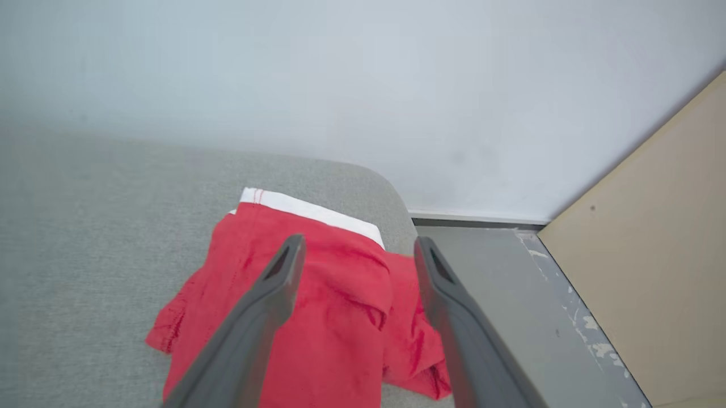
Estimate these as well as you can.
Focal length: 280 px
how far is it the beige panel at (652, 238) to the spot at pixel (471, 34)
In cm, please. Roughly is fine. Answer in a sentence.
The distance is about 75 cm.
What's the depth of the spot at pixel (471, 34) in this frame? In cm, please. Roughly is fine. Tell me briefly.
46 cm from the camera.
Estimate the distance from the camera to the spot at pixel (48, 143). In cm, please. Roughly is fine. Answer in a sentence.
I'd say 30 cm.
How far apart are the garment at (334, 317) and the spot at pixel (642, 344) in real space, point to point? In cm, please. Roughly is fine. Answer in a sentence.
It comes to 99 cm.
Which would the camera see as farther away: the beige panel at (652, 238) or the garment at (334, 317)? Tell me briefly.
Looks like the beige panel.
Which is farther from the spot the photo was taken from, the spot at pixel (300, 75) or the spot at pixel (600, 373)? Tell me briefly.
Looks like the spot at pixel (600, 373).
